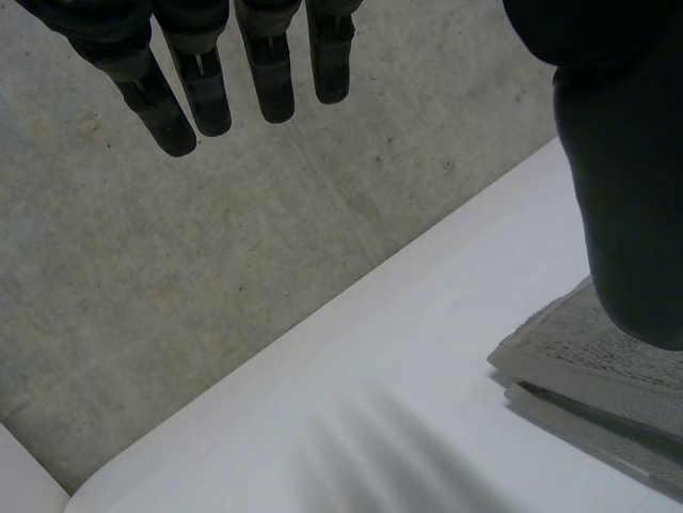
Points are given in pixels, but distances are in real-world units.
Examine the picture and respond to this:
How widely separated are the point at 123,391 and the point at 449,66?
755 millimetres

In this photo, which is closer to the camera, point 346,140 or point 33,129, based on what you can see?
point 33,129

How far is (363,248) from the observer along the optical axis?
0.713 metres

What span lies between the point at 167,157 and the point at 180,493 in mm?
443

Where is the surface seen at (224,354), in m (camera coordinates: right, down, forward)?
(-0.184, 0.147, 0.653)

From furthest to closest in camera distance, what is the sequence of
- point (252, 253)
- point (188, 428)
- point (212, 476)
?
1. point (252, 253)
2. point (188, 428)
3. point (212, 476)

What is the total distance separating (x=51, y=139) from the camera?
0.566 meters

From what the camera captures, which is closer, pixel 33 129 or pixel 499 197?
pixel 33 129

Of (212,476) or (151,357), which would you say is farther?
(151,357)

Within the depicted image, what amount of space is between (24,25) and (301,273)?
50.3cm

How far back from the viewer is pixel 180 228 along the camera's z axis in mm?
623

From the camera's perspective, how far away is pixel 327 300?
69.5 cm

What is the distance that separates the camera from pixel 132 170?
59.9 centimetres

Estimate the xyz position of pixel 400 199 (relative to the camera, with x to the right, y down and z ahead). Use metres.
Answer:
(0.101, -0.106, 0.730)

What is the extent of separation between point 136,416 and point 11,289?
0.804 feet

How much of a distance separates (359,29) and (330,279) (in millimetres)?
416

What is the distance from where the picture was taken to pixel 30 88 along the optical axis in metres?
0.555

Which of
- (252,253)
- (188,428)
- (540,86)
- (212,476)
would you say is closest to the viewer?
(212,476)

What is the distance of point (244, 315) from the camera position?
0.659 meters

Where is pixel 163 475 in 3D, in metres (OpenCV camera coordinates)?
(-0.195, 0.235, 0.454)

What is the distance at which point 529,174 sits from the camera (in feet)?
2.270

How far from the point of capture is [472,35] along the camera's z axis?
75.3cm

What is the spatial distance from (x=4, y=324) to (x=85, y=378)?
4.97 inches
